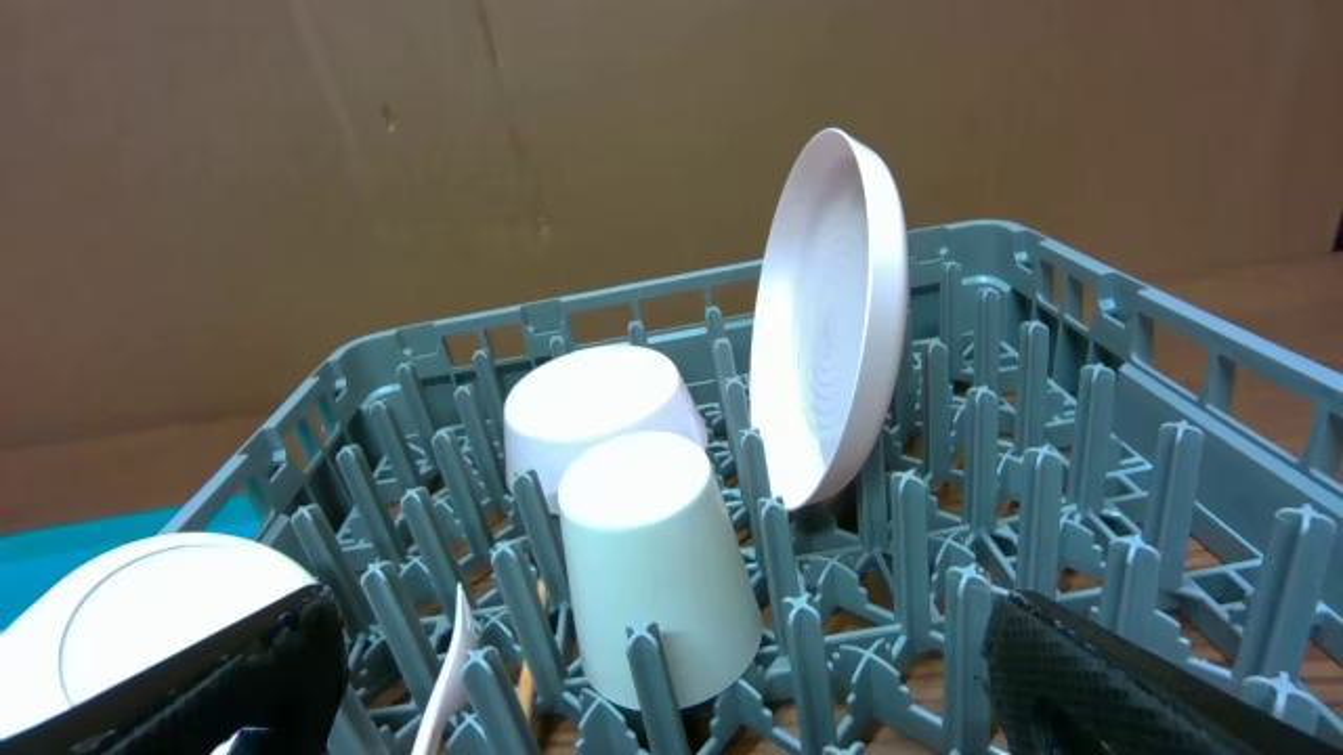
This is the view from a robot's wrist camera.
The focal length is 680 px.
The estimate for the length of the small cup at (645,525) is 10 cm.
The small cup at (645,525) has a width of 6 cm.
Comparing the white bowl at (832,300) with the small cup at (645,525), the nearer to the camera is the small cup.
